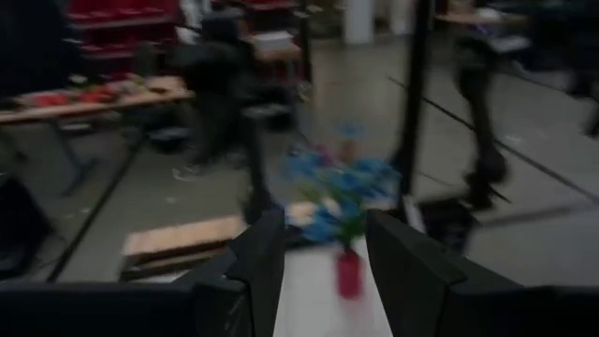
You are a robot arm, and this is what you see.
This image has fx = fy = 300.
Tell me the width of the red vase in the real world. In centimetres, please.

Somewhere near 5.1 centimeters.

